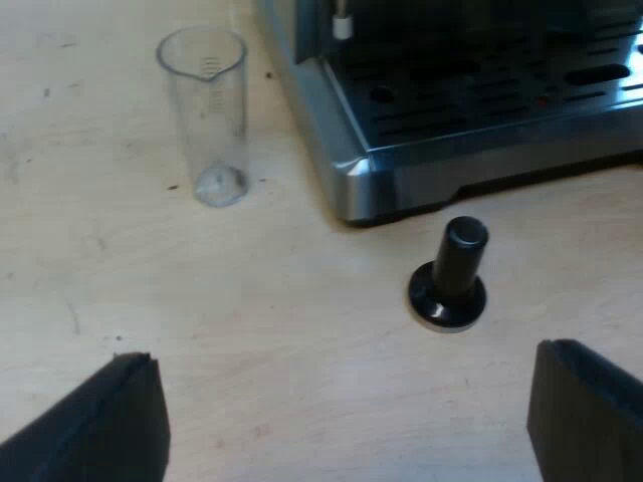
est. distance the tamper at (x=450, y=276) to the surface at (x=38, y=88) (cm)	39
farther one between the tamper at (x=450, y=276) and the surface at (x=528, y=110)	surface at (x=528, y=110)
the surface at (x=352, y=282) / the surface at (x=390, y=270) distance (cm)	3
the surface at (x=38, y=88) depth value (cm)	52
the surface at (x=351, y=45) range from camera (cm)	46
